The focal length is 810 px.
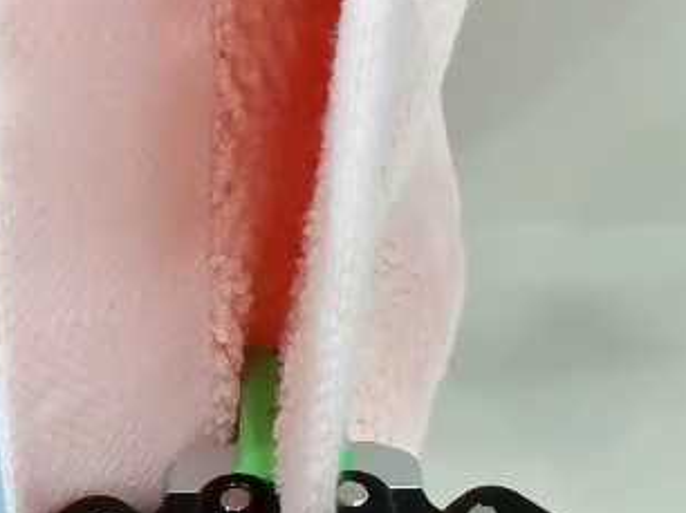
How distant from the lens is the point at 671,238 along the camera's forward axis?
0.482 m

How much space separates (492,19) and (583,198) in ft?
0.404

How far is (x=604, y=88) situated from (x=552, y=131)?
41 mm

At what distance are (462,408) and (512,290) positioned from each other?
0.094 meters

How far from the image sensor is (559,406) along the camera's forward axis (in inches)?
21.04

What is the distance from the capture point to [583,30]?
45.5 cm

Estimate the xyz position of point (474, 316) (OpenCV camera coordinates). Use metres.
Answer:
(0.086, 0.040, 0.527)

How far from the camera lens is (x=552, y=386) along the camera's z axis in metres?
0.531

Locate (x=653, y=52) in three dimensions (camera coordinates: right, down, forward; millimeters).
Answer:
(186, -118, 450)

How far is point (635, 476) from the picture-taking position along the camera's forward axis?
538 mm

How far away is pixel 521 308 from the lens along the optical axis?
0.519m

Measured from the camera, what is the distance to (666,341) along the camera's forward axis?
1.650ft

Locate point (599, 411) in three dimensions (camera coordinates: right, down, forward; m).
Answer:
(0.174, 0.107, 0.529)

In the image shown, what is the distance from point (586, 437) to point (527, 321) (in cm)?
9.8

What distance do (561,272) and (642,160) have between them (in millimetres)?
87

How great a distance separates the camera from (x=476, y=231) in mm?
509

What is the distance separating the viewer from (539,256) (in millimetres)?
505
